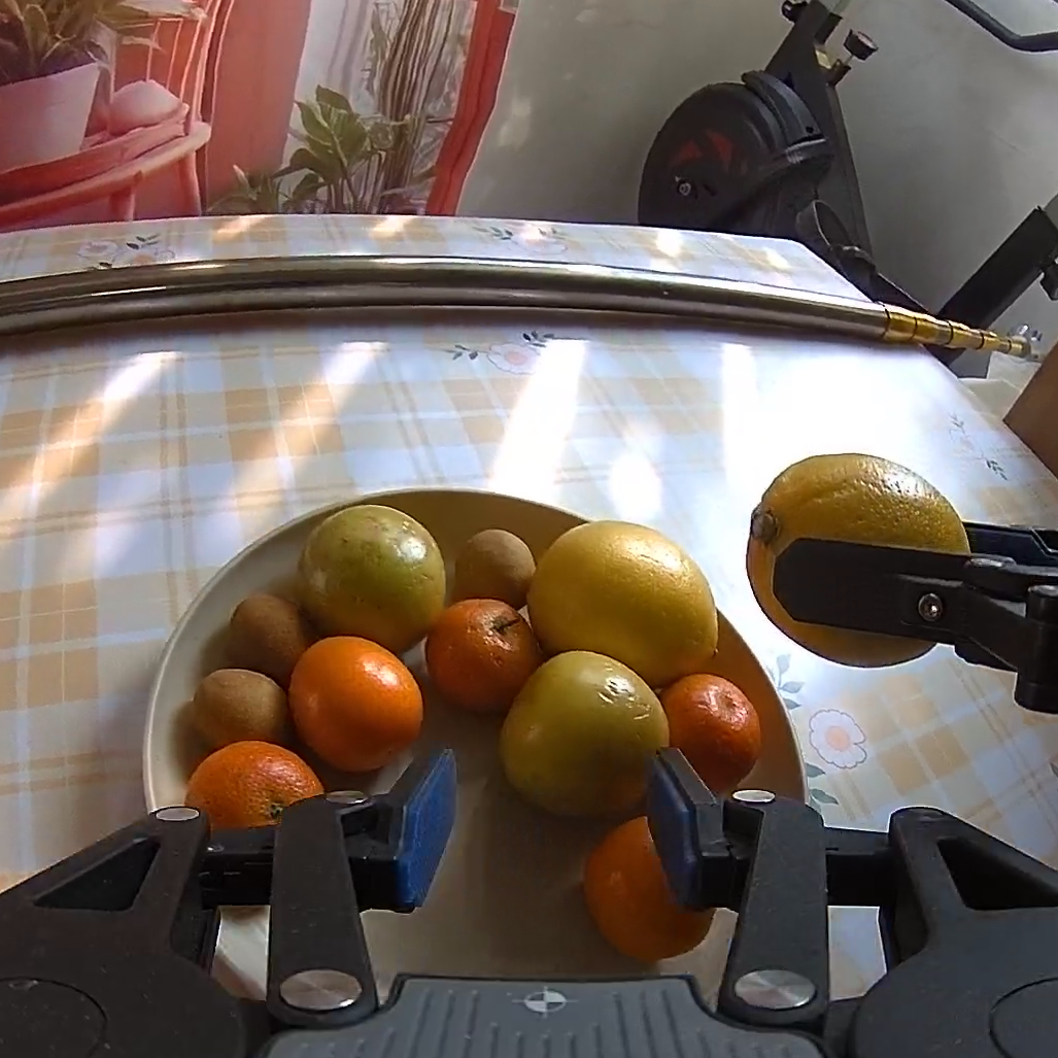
To switch this shot from landscape to portrait, suppose you rotate it a quarter turn to the left, counterclockwise. Would the orange near x=352, y=700 then sit above or below the yellow fruit near x=610, y=587?
Below
Were the wrist camera rolled upside down about its lens axis, would the orange near x=352, y=700 show up to the left or right of the yellow fruit near x=610, y=587?
Right
